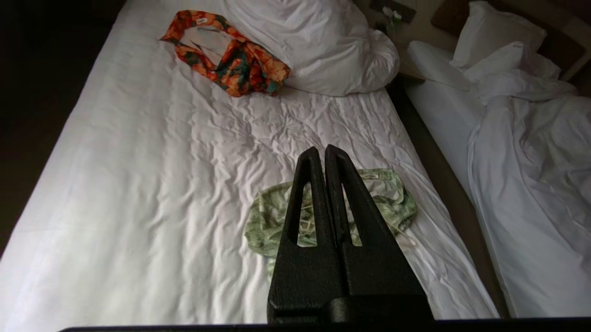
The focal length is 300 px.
need width of the orange floral garment at pixel (x=249, y=70)
Answer in feet.
Answer:
0.6
Could you work out the distance between the orange floral garment at pixel (x=249, y=70) and the pillow at pixel (x=495, y=28), in feet?
Answer:
5.7
how big is the orange floral garment at pixel (x=249, y=70) lengthwise
Answer in feet.
Answer:
1.5
